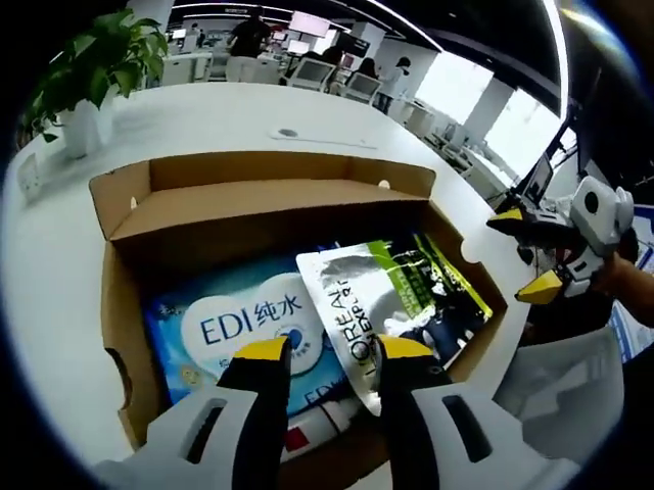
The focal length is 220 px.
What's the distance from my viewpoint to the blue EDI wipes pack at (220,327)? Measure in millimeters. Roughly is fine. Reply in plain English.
Maybe 124 millimetres.

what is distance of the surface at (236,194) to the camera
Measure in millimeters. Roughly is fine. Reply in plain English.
It's roughly 179 millimetres from the lens.

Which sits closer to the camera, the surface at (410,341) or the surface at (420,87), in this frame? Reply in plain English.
The surface at (410,341) is nearer.

